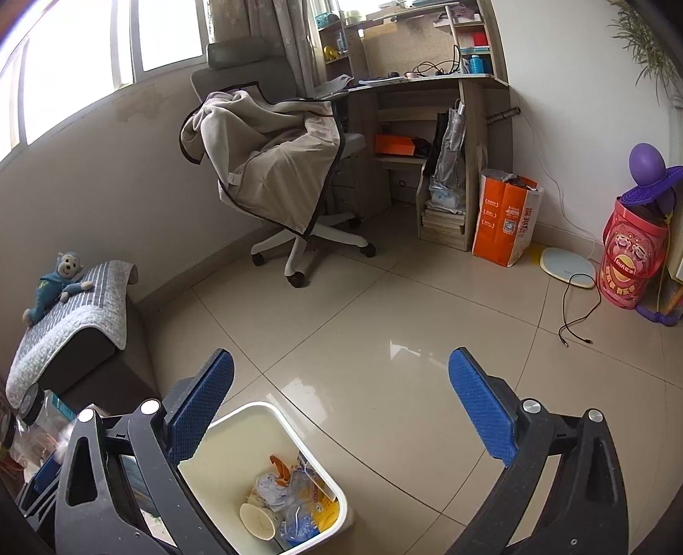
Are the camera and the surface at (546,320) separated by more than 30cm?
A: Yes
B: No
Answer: A
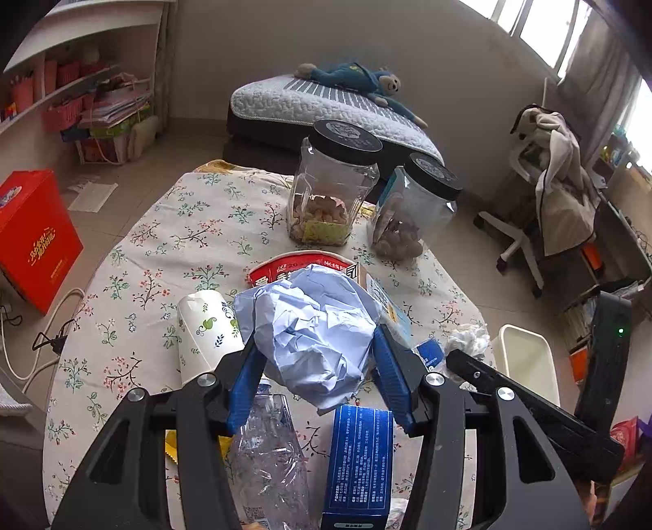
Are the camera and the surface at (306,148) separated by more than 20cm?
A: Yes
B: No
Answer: A
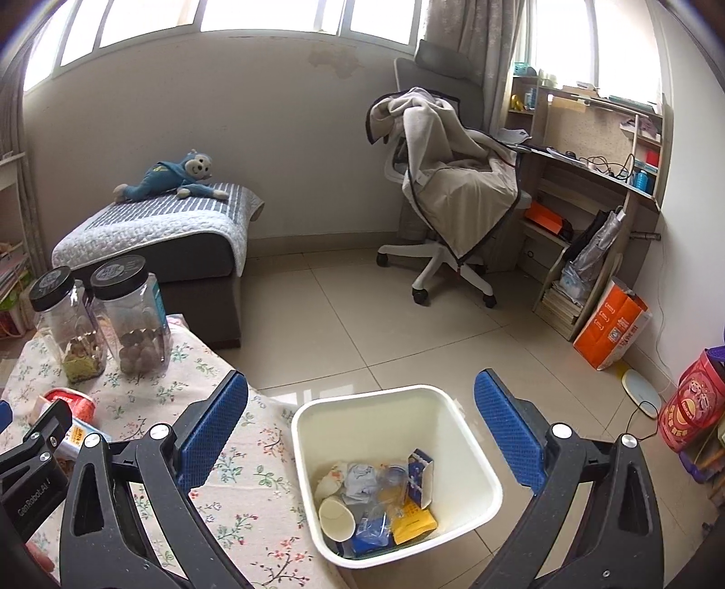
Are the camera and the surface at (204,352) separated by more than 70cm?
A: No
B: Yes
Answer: A
